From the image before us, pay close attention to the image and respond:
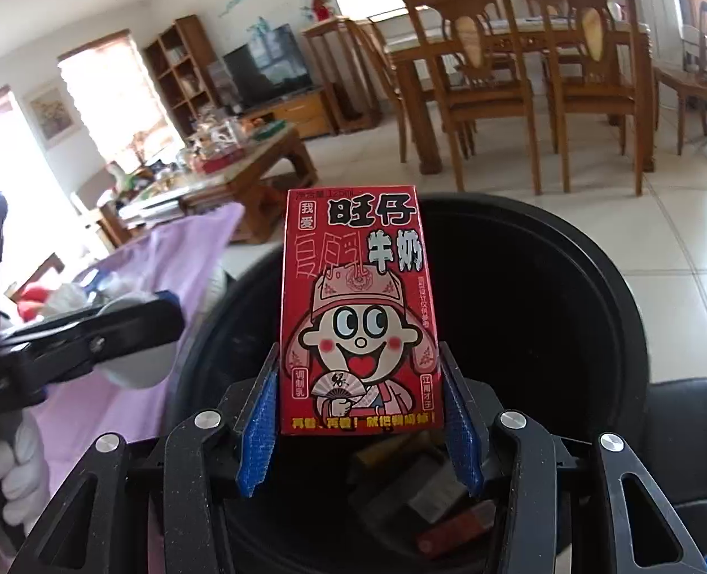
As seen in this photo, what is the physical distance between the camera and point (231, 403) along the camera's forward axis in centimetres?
9.0

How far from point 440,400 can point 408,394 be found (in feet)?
0.034

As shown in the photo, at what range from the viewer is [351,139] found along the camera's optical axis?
291.0 cm

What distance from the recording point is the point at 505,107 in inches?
51.74

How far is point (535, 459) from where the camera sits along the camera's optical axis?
0.204ft

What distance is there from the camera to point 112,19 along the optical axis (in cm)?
263.2

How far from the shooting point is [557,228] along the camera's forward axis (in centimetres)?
21.1

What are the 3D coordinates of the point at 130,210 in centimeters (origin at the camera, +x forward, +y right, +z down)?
(229.1, -174.8, -57.8)

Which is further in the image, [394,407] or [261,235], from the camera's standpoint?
[261,235]

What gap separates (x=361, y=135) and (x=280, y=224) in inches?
55.16

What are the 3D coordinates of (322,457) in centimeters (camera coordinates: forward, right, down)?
(32.2, -3.1, 17.2)

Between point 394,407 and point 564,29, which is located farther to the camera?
point 564,29

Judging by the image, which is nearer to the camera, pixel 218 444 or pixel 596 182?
pixel 218 444

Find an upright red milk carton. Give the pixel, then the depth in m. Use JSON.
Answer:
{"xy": [354, 310], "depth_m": 0.117}

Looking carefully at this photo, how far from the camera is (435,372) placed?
10.8 cm

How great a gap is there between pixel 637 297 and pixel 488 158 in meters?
1.286

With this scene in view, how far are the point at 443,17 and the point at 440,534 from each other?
1.564m

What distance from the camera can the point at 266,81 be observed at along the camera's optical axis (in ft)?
10.503
